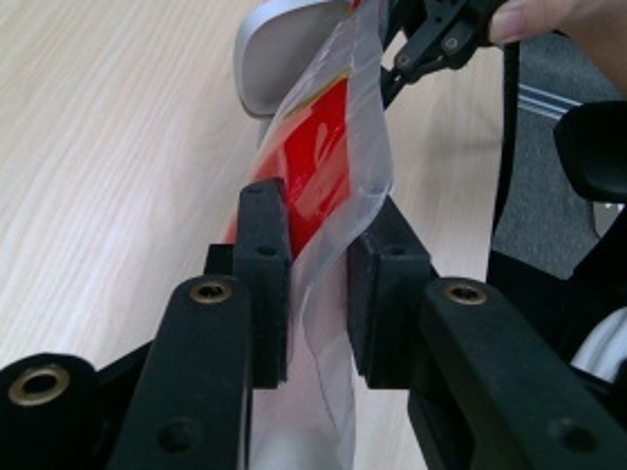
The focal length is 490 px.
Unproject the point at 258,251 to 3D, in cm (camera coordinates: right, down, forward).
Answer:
(-1.0, 0.3, 8.7)

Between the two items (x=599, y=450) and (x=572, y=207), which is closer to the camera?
(x=599, y=450)

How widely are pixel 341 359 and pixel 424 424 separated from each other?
0.027 metres

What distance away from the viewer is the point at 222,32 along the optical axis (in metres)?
0.461

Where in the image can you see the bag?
(330, 164)

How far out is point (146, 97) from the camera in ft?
1.364

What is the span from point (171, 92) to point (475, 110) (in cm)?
28.4

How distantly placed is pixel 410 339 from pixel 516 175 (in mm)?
1228

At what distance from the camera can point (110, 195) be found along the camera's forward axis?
0.371 metres

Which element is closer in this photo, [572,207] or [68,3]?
[68,3]

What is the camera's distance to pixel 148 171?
38.6 centimetres

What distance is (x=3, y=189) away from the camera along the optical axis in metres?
0.359

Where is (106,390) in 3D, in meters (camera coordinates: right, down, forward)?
(-0.029, 0.022, 0.065)

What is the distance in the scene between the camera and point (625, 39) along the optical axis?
0.316 m

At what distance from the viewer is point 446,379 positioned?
71 millimetres

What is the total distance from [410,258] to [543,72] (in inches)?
59.11

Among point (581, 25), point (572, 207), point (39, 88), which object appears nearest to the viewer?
point (581, 25)

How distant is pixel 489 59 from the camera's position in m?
0.500
